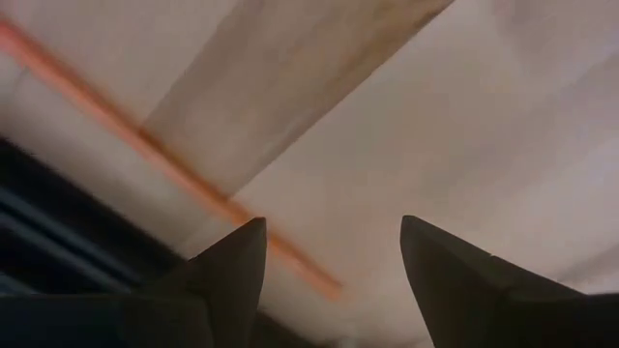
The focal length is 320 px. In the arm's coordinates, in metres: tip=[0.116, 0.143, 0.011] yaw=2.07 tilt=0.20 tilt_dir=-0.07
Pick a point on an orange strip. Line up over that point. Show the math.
Orange strip: pixel (17, 44)
Where the gripper would land: (338, 192)
Gap right in the picture ≈ -0.115 m
Gap up in the picture ≈ 0.056 m
Picture right, in the arm's axes = (cos(yaw), sin(yaw)) = (cos(2.07), sin(2.07)) = (-0.479, 0.878)
Picture up, in the arm's axes = (-sin(yaw), cos(yaw)) = (-0.878, -0.479)
Move = gap right × picture right + gap up × picture up = -0.115 × (-0.479, 0.878) + 0.056 × (-0.878, -0.479) = (0.006, -0.128) m
New position = tip + move = (0.116, 0.143) + (0.006, -0.128) = (0.122, 0.015) m
Length of the move = √(0.006² + (-0.128)²) = 0.128 m
Already lined up (within 0.02 m)? 0.128 ≥ 0.02, so no
